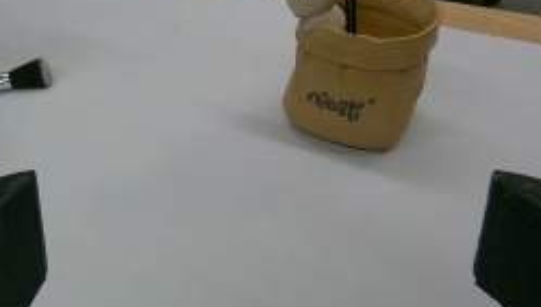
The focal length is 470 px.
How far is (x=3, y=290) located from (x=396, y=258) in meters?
0.197

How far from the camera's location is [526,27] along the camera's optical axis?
1.472 ft

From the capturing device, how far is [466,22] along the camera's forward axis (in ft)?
1.508

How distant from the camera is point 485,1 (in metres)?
1.808

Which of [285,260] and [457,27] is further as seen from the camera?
[457,27]

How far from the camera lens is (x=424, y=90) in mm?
346

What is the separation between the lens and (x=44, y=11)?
1.524 ft

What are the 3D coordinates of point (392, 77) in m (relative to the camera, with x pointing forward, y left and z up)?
(0.260, -0.064, 0.040)

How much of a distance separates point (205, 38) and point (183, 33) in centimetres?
2.3

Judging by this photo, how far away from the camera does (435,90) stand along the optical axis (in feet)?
1.133

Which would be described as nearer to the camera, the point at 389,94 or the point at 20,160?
the point at 389,94

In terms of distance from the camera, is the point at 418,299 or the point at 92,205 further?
the point at 92,205

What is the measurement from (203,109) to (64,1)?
266mm

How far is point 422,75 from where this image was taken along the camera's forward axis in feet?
0.898

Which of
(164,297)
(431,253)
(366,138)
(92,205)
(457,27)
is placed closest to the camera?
(164,297)

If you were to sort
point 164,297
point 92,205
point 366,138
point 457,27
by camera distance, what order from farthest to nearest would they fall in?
point 457,27, point 366,138, point 92,205, point 164,297

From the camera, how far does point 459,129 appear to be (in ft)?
1.023

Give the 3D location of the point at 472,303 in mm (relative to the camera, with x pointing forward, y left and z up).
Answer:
(219, -88, -66)

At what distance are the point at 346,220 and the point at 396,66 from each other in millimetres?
85

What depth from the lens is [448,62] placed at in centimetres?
37.3

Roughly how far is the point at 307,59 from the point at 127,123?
5.26 inches

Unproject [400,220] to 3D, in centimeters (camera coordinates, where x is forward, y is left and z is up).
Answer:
(25.5, -6.7, -3.5)

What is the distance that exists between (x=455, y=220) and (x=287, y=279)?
9.4 cm
